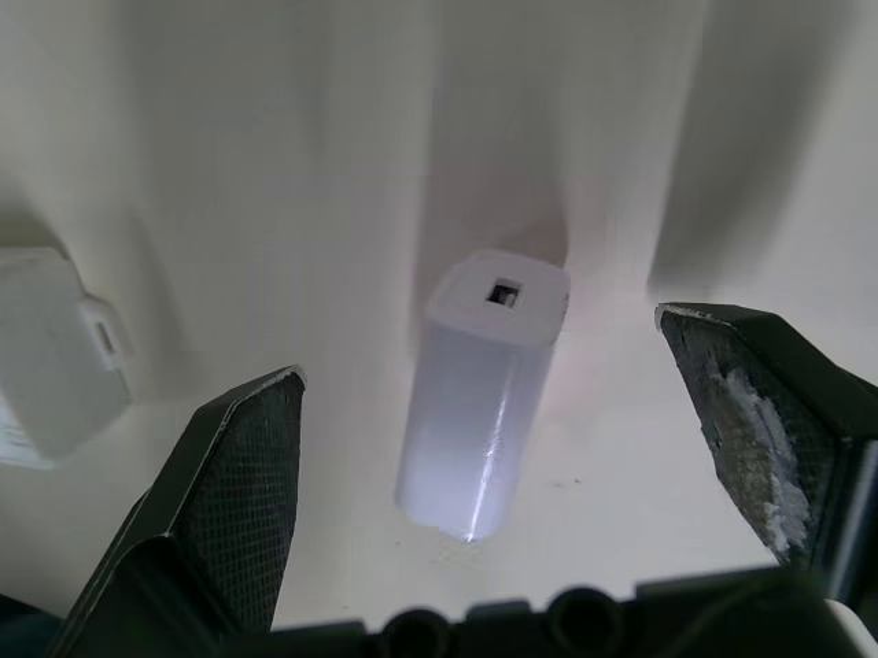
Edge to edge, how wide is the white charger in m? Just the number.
0.021
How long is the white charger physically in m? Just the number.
0.055
